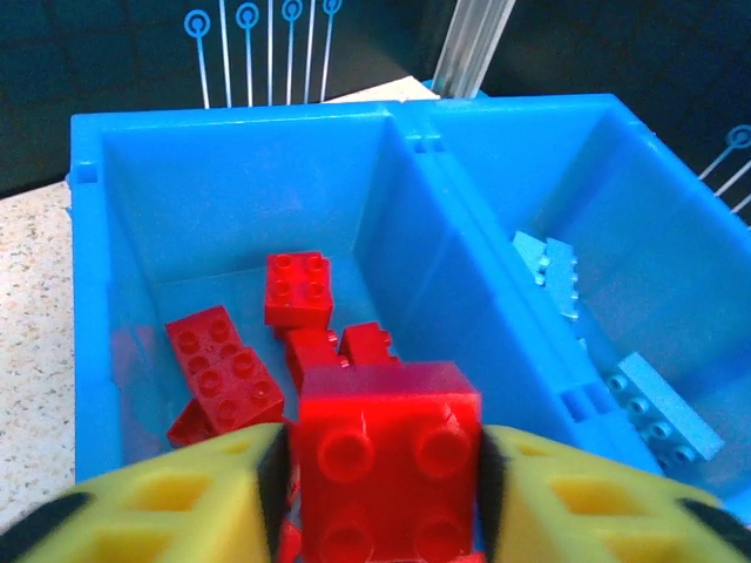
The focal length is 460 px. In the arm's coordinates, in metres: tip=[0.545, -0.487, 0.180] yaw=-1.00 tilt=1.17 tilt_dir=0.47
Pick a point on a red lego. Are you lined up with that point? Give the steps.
Red lego: at (390, 433)
Where the gripper would land if it went straight down: (381, 448)
Offset right in the picture ≈ -0.002 m
Offset up in the picture ≈ -0.001 m
Picture right, in the arm's axes = (cos(yaw), sin(yaw)) = (cos(-1.00), sin(-1.00)) = (0.540, -0.841)
Picture up, in the arm's axes = (-sin(yaw), cos(yaw)) = (0.841, 0.540)
Move = offset right · picture right + offset up · picture up = -0.002 · (0.540, -0.841) + (-0.001) · (0.841, 0.540) = (-0.002, 0.001) m
New position = tip + move = (0.545, -0.487) + (-0.002, 0.001) = (0.543, -0.486) m
Length of the move = √((-0.002)² + 0.001²) = 0.002 m
Lined up (within 0.02 m)? 0.002 < 0.02, so yes
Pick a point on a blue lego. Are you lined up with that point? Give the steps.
Blue lego: at (676, 434)
Where the gripper would land if it went straight down: (381, 448)
Offset right in the picture ≈ 0.191 m
Offset up in the picture ≈ 0.061 m
Picture right, in the arm's axes = (cos(yaw), sin(yaw)) = (cos(-1.00), sin(-1.00)) = (0.540, -0.841)
Picture up, in the arm's axes = (-sin(yaw), cos(yaw)) = (0.841, 0.540)
Move = offset right · picture right + offset up · picture up = 0.191 · (0.540, -0.841) + 0.061 · (0.841, 0.540) = (0.154, -0.128) m
New position = tip + move = (0.545, -0.487) + (0.154, -0.128) = (0.699, -0.615) m
Length of the move = √(0.154² + (-0.128)²) = 0.200 m
Lined up (within 0.02 m)? 0.200 ≥ 0.02, so no
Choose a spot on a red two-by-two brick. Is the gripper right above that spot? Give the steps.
Red two-by-two brick: at (366, 343)
Where the gripper would land if it went straight down: (381, 448)
Offset right in the picture ≈ 0.017 m, ignoring height (the point only appears left of the landing spot because of the viewpoint)
Offset up in the picture ≈ 0.095 m
Picture right, in the arm's axes = (cos(yaw), sin(yaw)) = (cos(-1.00), sin(-1.00)) = (0.540, -0.841)
Picture up, in the arm's axes = (-sin(yaw), cos(yaw)) = (0.841, 0.540)
Move = offset right · picture right + offset up · picture up = 0.017 · (0.540, -0.841) + 0.095 · (0.841, 0.540) = (0.089, 0.037) m
New position = tip + move = (0.545, -0.487) + (0.089, 0.037) = (0.634, -0.450) m
Length of the move = √(0.089² + 0.037²) = 0.096 m
Lined up (within 0.02 m)? 0.096 ≥ 0.02, so no
